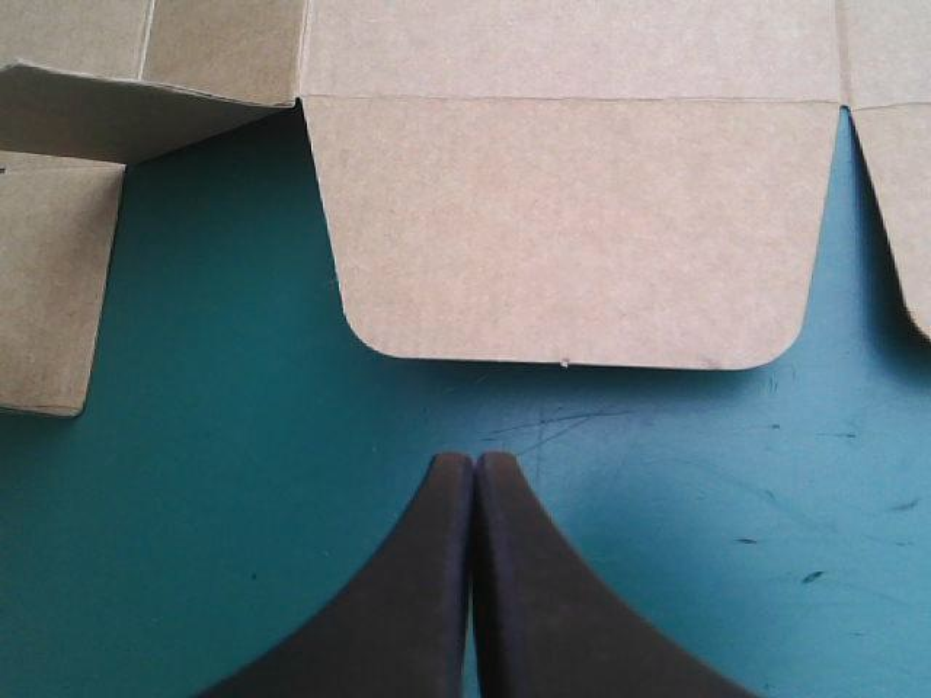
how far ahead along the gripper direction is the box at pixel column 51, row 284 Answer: 16.9 cm
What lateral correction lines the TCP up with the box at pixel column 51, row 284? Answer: 16.5 cm left
